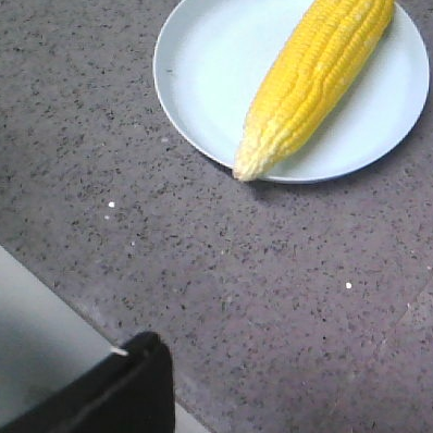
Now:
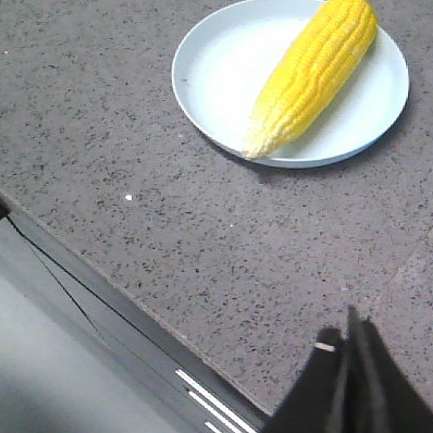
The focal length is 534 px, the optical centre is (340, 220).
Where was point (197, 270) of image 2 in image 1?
[183, 306]
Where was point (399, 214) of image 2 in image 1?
[412, 240]
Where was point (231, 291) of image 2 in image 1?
[221, 332]
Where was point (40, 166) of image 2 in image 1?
[7, 178]
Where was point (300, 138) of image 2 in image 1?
[301, 149]
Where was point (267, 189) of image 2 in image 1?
[262, 208]
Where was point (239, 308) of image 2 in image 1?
[230, 352]
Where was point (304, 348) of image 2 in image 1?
[300, 401]
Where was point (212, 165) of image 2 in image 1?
[201, 178]
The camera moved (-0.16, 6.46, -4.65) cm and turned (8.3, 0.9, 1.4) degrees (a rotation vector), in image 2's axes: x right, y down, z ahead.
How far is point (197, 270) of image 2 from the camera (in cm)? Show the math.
Match in image 1: (183, 306)
Lens distortion: small
Without the rotation = (183, 306) rotated by (-8.3, -0.9, -1.4) degrees = (171, 393)
Shift in y = 393 - 270 = 123 px
Pixels from centre = 393 - 220 = 173 px
Depth = (focal length * move down - pixels from centre * move ahead) / shift = (534 * 6.46 - 173 * (-4.65)) / 123 = (3449.64 - (-804.45)) / 123 = 4254.09 / 123 = 34.6 cm
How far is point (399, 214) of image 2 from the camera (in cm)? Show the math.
Match in image 1: (412, 240)
Lens distortion: small
Without the rotation = (412, 240) rotated by (-8.3, -0.9, -1.4) degrees = (406, 317)
Shift in y = 317 - 214 = 103 px
Pixels from centre = 317 - 220 = 97 px
Depth = (focal length * move down - pixels from centre * move ahead) / shift = (534 * 6.46 - 97 * (-4.65)) / 103 = (3449.64 - (-451.05)) / 103 = 3900.69 / 103 = 37.9 cm
